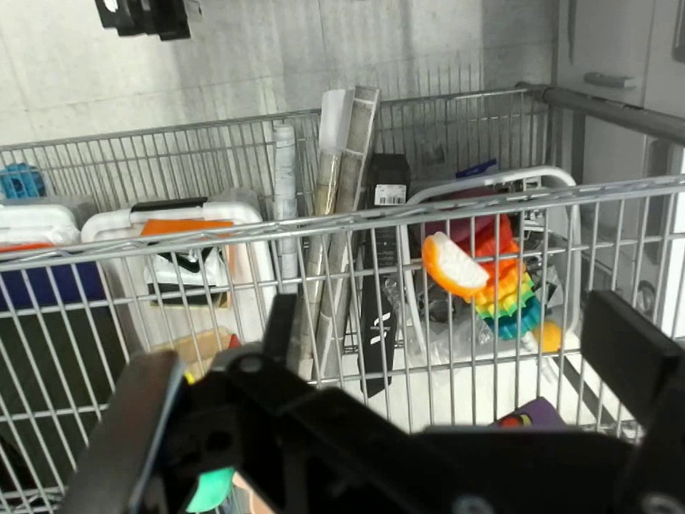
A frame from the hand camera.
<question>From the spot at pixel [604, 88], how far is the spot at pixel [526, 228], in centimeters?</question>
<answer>about 25.8 cm</answer>
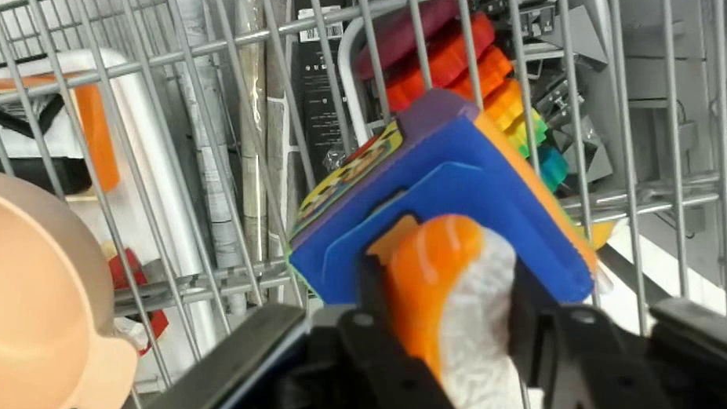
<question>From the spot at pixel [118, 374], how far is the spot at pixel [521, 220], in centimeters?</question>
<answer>about 17.1 cm</answer>
